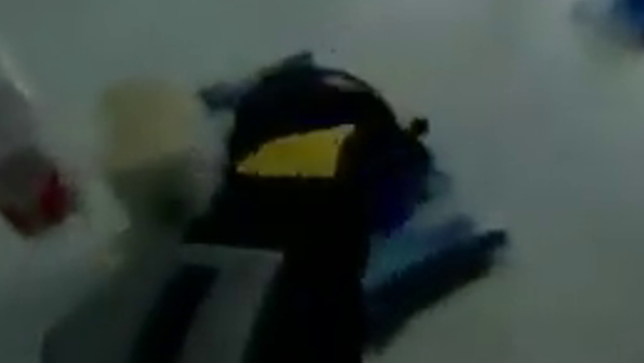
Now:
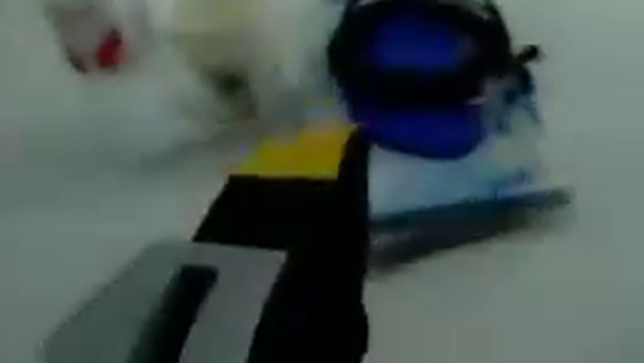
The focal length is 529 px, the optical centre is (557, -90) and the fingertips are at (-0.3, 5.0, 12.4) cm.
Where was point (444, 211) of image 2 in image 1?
[398, 279]
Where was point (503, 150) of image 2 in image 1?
[427, 215]
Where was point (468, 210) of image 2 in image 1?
[418, 270]
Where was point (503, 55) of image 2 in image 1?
[394, 133]
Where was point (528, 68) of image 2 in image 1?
[421, 141]
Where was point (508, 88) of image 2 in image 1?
[410, 161]
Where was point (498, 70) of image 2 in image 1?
[401, 147]
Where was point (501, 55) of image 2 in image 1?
[392, 133]
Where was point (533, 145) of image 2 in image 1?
[452, 206]
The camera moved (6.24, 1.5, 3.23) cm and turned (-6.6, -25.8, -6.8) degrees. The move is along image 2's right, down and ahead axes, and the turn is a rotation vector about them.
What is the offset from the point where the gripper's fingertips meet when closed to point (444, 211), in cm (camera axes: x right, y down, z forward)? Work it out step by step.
Same point in image 1: (398, 279)
Lens distortion: too large to triangulate
Depth ≈ 19.7 cm
Right of the camera ≈ -4.9 cm
Down from the camera ≈ 13.0 cm
From the fingertips = (right, down, depth) - fingertips = (-4.9, 13.0, 19.7) - (-0.3, 5.0, 12.4) = (-4.6, 8.0, 7.3) cm
Would closing now pinch that exact spot? no
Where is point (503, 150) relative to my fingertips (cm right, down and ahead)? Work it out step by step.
Same point in image 1: (427, 215)
Lens distortion: too large to triangulate
Depth ≈ 24.6 cm
Right of the camera ≈ -2.7 cm
Down from the camera ≈ 12.1 cm
From the fingertips = (right, down, depth) - fingertips = (-2.7, 12.1, 24.6) - (-0.3, 5.0, 12.4) = (-2.4, 7.1, 12.2) cm
Would closing now pinch that exact spot? no
